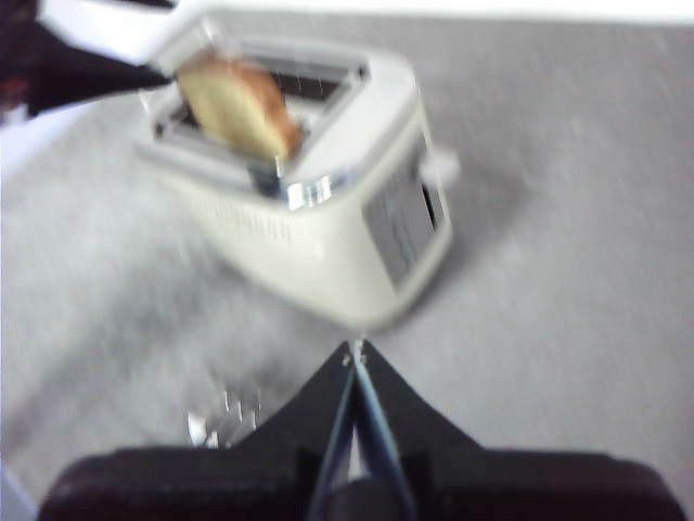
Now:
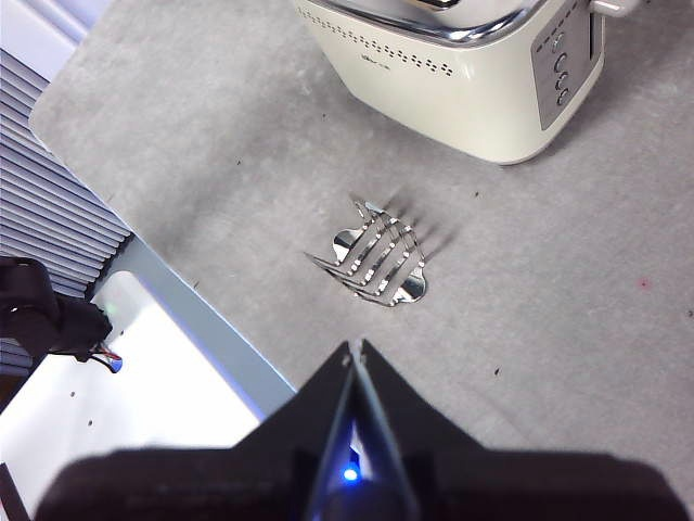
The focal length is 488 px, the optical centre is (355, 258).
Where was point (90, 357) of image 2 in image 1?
out of view
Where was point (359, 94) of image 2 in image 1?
[230, 261]
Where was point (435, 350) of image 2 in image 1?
out of view
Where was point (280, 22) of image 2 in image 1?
[166, 196]
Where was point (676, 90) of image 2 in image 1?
[520, 257]
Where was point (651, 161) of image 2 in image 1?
[505, 322]
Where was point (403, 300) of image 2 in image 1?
hidden
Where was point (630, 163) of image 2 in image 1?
[487, 325]
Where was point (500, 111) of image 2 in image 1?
[348, 274]
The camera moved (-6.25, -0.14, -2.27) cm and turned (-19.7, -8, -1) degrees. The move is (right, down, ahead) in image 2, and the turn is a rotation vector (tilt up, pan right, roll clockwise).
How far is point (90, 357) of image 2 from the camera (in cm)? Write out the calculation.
In image 1: out of view, so can't triangulate
Depth ≈ 56.9 cm
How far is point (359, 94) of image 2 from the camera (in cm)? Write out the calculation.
In image 1: (230, 261)
Lens distortion: small
Corrected for the turn = (230, 261) rotated by (19.7, 8, 1) degrees = (297, 87)
Parallax in x = 297 − 359 = -62 px
Pixels from centre = 297 − 355 = -58 px
Depth = (focal length × move right − pixels from centre × move ahead) / parallax = (488 × (-6.25) − (-58) × (-2.27)) / (-62) = (-3050 − 131.66) / (-62) = -3181.66 / (-62) = 51.3 cm
